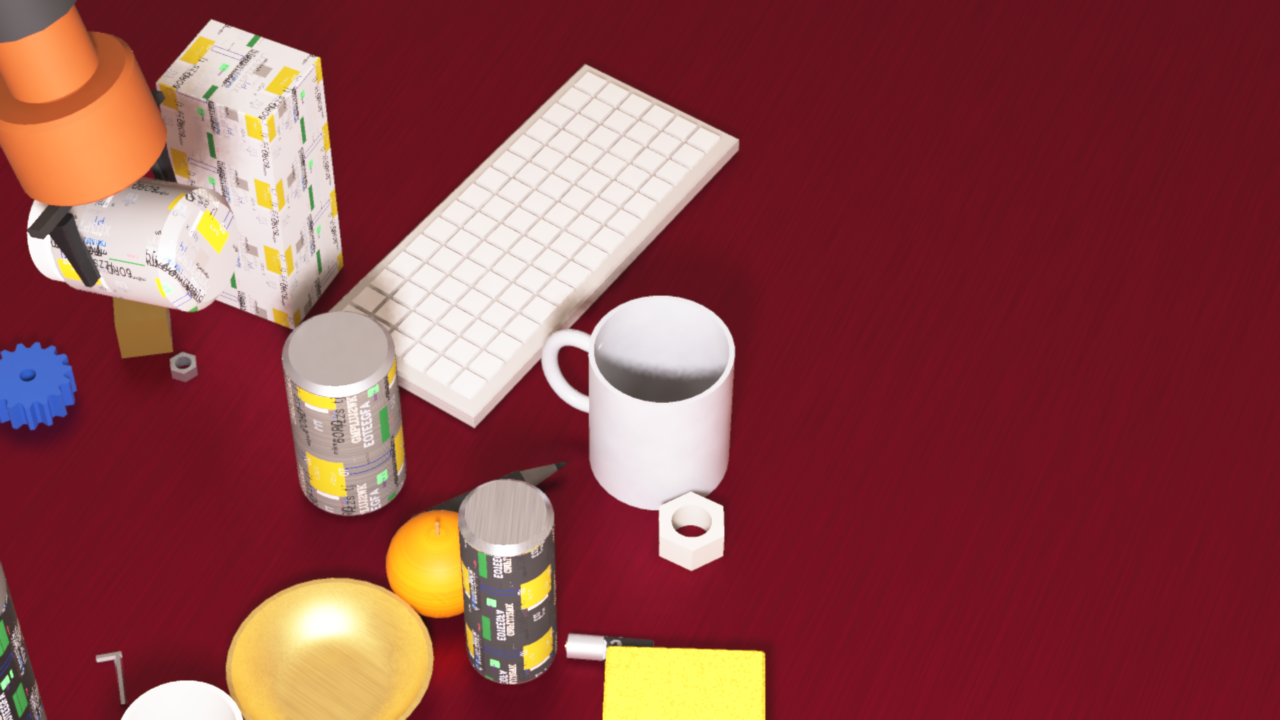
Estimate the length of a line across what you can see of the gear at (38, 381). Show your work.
Real span ~ 5.3 cm
Edge pixels: (38, 342), (38, 422)
Apparent span = 422 - 342 = 80 px
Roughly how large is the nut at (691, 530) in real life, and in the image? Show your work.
Real span ~ 4.9 cm
Edge pixels: (691, 492), (691, 570)
Apparent span = 570 - 492 = 78 px
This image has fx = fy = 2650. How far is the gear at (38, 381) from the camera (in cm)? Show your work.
Depth = focal length * real span / apparent span = 2650 * 5.3 / 80 = 175.6 cm
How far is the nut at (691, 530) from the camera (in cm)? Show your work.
Depth = focal length * real span / apparent span = 2650 * 4.9 / 78 = 166.5 cm
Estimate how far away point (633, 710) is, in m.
1.492
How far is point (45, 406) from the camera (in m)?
1.651
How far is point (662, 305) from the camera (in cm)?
160.9
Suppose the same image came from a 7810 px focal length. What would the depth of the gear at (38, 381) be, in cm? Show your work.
Depth = focal length * real span / apparent span = 7810 * 5.3 / 80 = 517.4 cm
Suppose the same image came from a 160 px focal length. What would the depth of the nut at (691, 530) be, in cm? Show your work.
Depth = focal length * real span / apparent span = 160 * 4.9 / 78 = 10.1 cm
